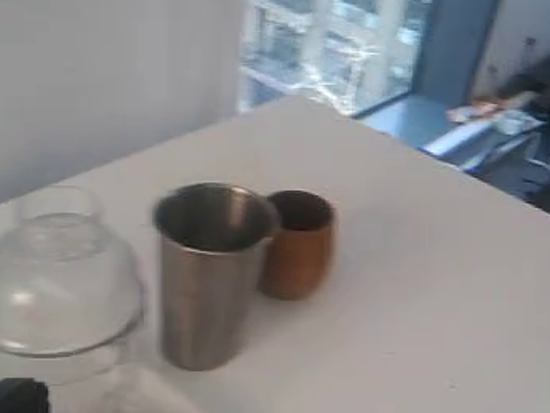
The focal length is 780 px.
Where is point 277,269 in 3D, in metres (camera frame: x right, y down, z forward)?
(0.002, 0.054, 0.669)

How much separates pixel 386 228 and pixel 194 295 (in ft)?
1.02

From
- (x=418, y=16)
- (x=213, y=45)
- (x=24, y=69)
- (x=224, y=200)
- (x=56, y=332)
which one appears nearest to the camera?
(x=56, y=332)

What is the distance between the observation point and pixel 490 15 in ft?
9.05

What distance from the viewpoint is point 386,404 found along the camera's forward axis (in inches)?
23.70

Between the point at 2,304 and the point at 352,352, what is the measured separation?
322mm

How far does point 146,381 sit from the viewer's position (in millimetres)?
596

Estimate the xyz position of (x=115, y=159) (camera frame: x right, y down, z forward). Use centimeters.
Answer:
(-18.1, -5.4, 92.9)

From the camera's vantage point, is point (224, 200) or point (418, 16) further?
point (418, 16)

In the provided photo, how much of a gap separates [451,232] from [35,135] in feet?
1.44

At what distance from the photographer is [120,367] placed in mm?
444

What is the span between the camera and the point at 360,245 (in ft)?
2.58

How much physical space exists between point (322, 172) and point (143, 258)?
0.849ft

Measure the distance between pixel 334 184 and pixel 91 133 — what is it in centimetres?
27.1

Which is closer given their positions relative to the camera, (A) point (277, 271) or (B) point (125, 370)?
(B) point (125, 370)

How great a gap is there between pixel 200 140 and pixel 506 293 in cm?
40.6

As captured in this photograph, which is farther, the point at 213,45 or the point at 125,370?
the point at 213,45

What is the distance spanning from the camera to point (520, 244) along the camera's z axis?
81.8 centimetres

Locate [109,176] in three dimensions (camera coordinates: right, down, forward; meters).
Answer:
(-0.174, -0.031, 0.857)

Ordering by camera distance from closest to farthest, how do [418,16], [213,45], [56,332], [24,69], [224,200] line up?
[56,332] → [224,200] → [24,69] → [213,45] → [418,16]

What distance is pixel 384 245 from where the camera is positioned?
79.0 cm

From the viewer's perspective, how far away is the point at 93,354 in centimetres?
41.6

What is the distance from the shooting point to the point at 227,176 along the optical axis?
878 mm
